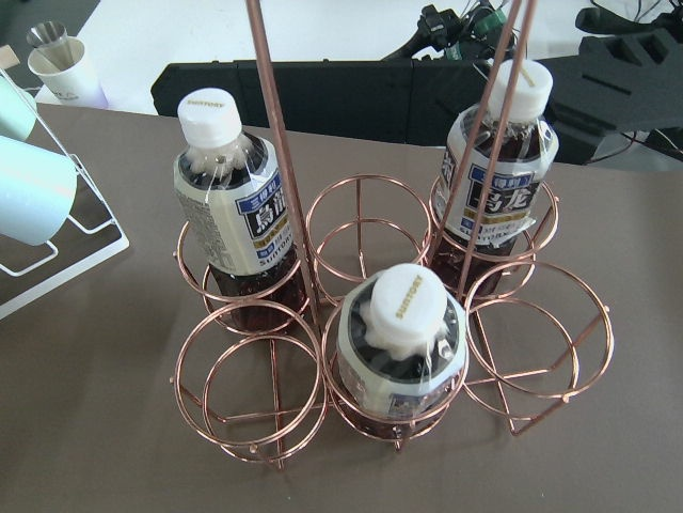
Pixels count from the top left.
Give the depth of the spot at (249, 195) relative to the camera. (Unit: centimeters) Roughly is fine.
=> ~28 cm.
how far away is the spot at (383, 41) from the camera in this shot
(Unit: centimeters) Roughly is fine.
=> ~77 cm.
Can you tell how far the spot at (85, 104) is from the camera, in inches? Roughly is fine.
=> ~27 in.
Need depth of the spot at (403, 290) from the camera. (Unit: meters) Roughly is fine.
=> ~0.20 m.
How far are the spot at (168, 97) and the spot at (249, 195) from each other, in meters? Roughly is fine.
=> ~0.34 m.
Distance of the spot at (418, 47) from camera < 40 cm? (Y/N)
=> N.
